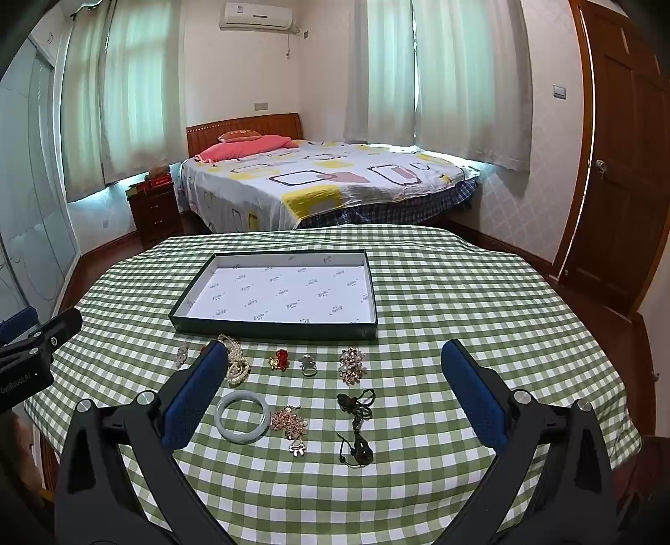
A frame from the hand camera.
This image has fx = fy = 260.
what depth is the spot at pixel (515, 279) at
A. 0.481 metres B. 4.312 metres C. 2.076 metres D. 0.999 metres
A
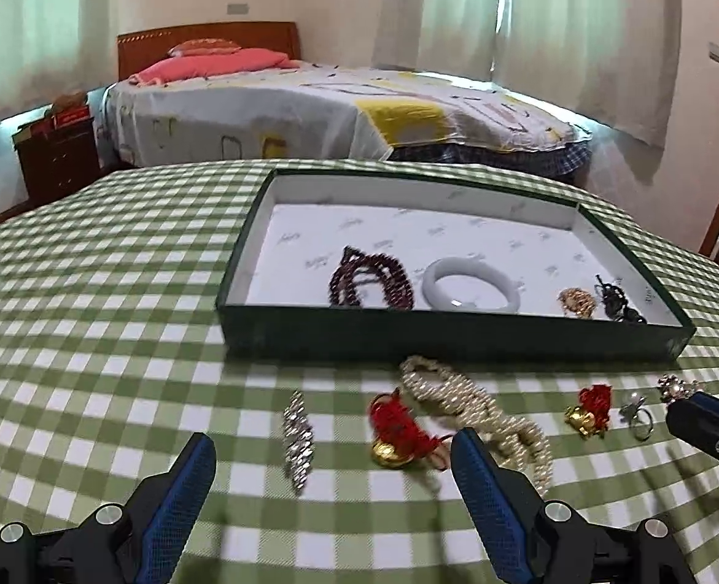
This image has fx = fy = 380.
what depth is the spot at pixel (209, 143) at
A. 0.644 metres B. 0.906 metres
B
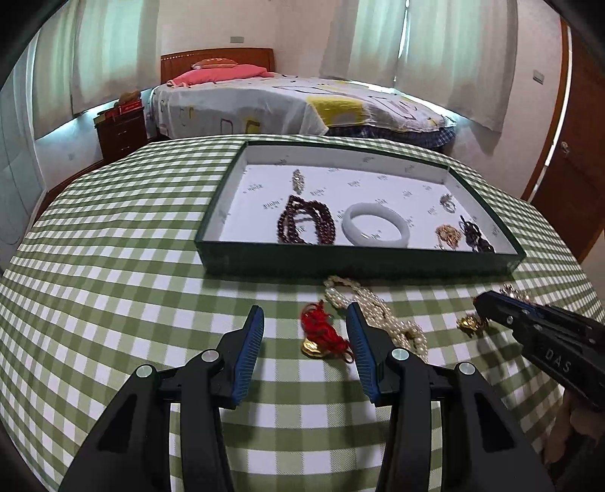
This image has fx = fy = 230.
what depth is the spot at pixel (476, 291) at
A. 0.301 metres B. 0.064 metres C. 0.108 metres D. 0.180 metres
D
